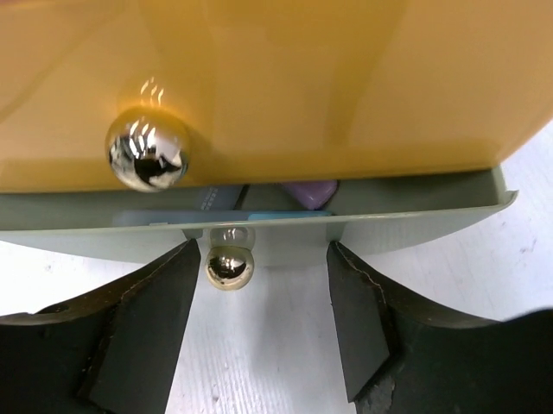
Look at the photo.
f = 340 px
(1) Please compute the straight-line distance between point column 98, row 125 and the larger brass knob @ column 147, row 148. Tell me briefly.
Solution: I'd say 0.022 meters.
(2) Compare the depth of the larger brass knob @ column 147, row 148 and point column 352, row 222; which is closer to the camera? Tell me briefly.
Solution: It's the larger brass knob @ column 147, row 148.
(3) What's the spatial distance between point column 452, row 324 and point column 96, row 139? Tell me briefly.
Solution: approx 0.106 meters
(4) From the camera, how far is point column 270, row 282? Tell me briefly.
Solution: Depth: 0.208 meters.
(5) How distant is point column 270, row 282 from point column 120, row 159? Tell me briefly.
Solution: About 0.139 meters, straight-line.
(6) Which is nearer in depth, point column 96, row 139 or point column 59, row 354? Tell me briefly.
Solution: Point column 59, row 354 is nearer the lens.
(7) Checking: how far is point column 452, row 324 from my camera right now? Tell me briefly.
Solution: Looks like 0.063 meters.
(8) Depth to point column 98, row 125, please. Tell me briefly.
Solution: It's 0.097 meters away.
